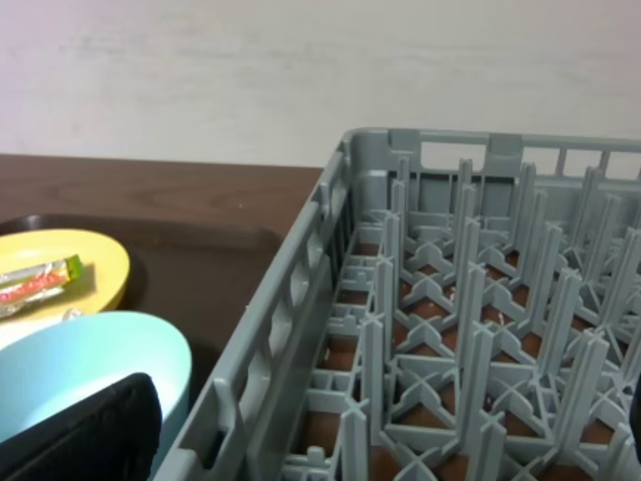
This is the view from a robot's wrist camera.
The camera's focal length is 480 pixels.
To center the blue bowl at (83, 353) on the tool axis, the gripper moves 0.185 m left and 0.113 m down.
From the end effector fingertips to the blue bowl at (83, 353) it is 0.270 m.
